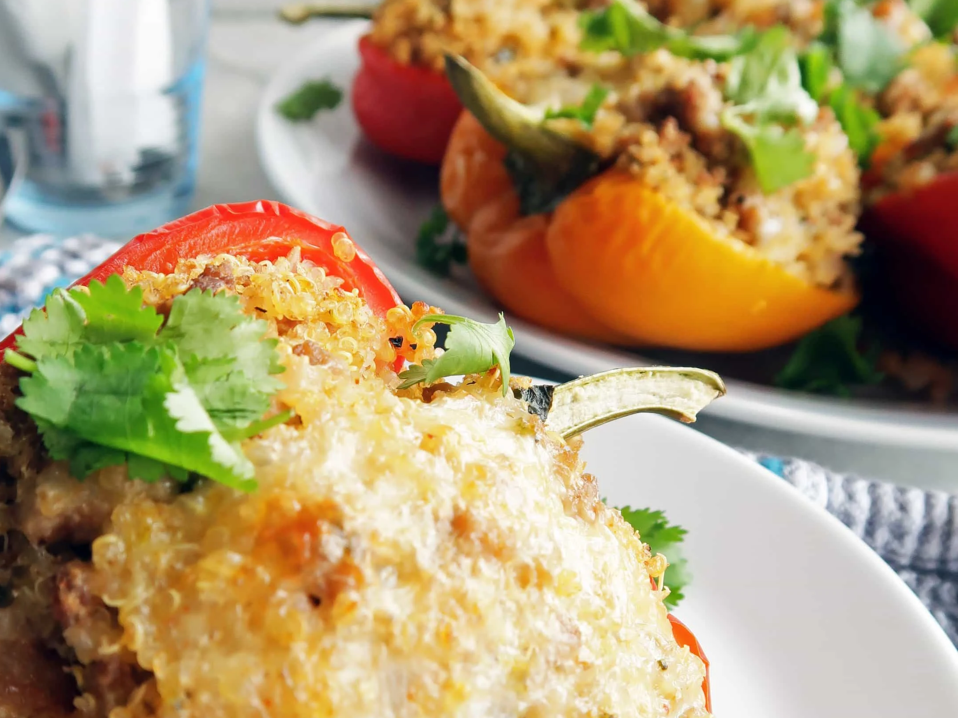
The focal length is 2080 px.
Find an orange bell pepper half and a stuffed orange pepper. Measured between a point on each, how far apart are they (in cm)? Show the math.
Orange bell pepper half: at (677, 272), depth ≈ 42.3 cm
Stuffed orange pepper: at (660, 191), depth ≈ 41.8 cm
Offset across the image ≈ 1.6 cm
Depth offset = 42.3 - 41.8 = 0.5 cm
Total distance = sqrt(offset across the image^2 + depth offset^2) = sqrt(1.6^2 + 0.5^2) = 1.7 cm
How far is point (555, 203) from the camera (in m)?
0.447
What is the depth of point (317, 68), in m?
0.569
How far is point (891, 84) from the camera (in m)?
0.480
